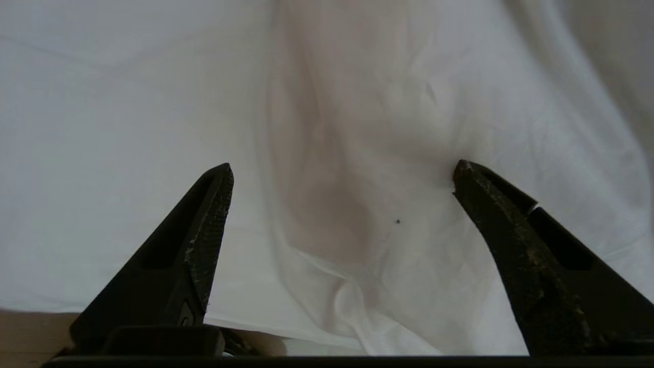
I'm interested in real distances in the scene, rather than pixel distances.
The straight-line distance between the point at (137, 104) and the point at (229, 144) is 2 inches.
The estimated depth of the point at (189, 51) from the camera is 7 inches.
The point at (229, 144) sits 7 inches from the camera.
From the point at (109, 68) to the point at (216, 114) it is 2 inches.
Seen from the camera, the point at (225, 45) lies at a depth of 7 inches.
